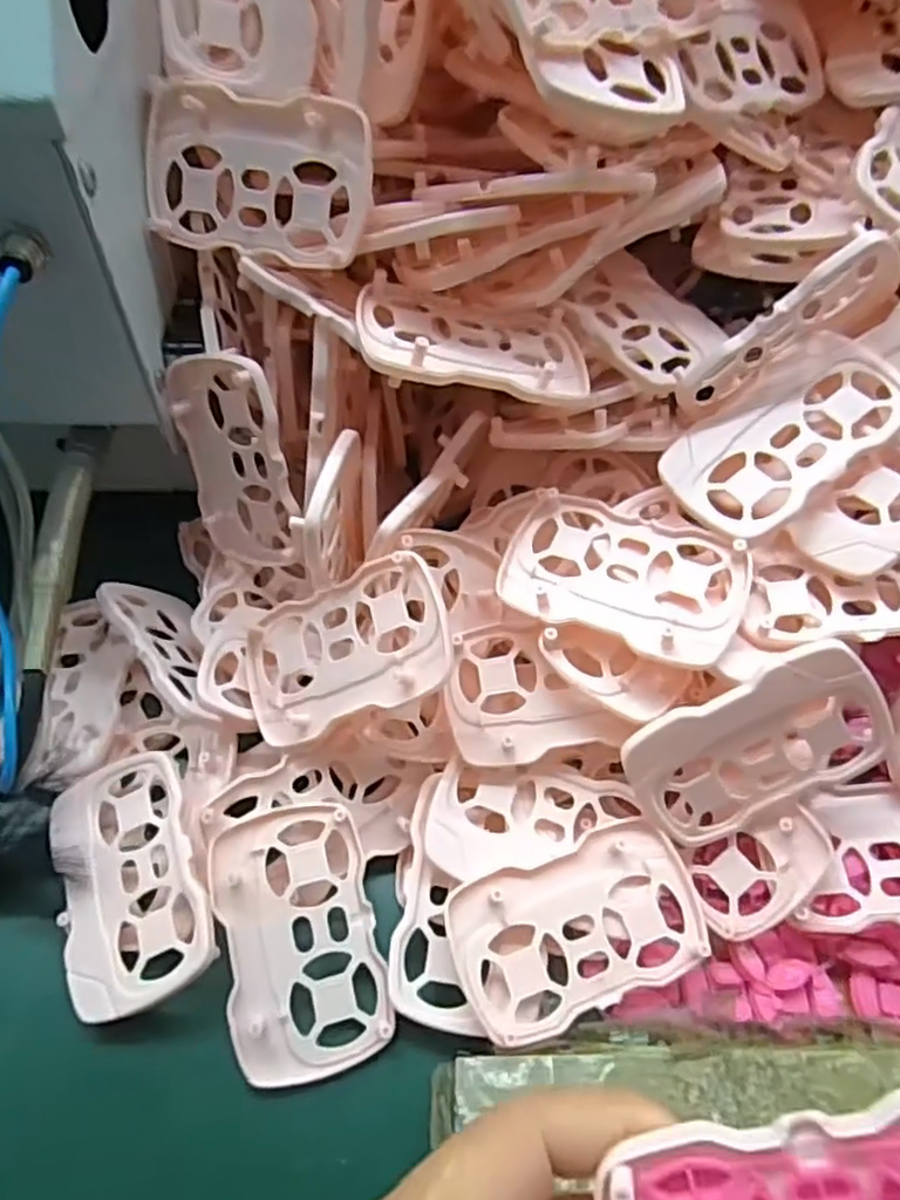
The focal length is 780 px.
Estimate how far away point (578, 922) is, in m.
0.266
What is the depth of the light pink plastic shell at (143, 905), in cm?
28.4
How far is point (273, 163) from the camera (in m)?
0.279
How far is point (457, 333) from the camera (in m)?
0.285
